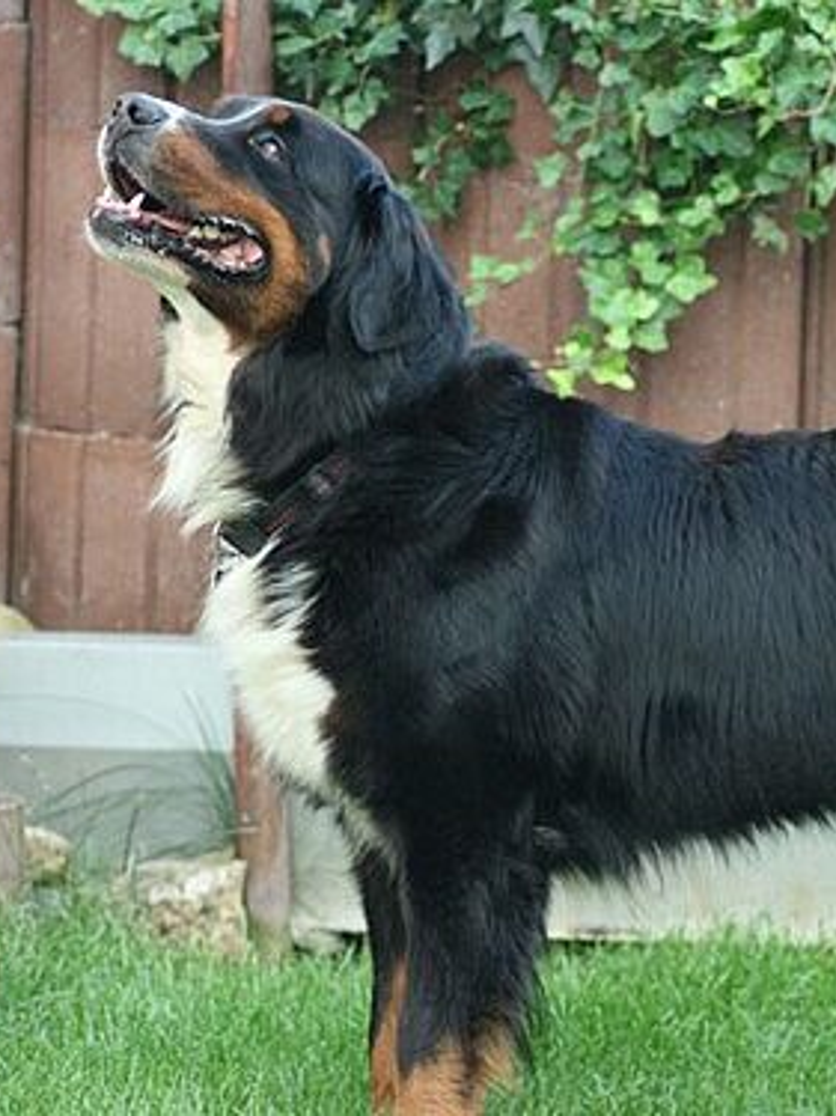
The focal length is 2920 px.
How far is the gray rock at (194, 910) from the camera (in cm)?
656.6
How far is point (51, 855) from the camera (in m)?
6.621
